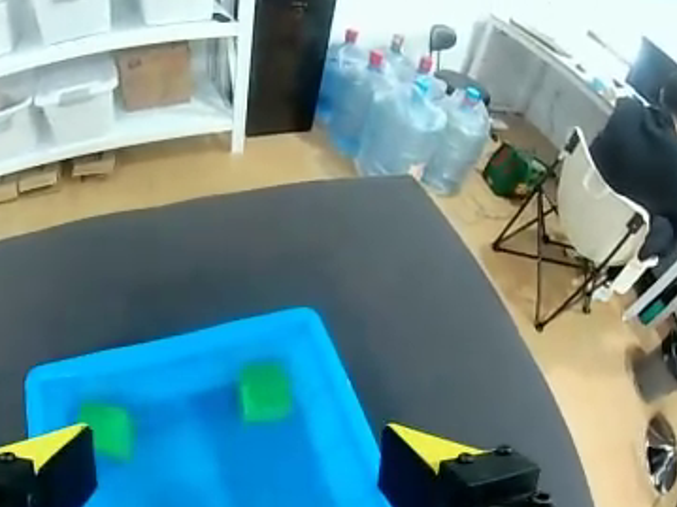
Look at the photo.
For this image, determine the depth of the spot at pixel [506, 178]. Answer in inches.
Looks like 67.7 inches.

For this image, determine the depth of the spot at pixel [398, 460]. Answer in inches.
Looks like 4.1 inches.

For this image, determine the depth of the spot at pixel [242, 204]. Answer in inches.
Looks like 14.7 inches.

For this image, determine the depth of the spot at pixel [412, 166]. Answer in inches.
Looks like 60.6 inches.

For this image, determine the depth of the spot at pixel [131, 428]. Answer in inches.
Looks like 8.3 inches.

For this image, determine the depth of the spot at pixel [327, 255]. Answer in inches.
Looks like 14.0 inches.

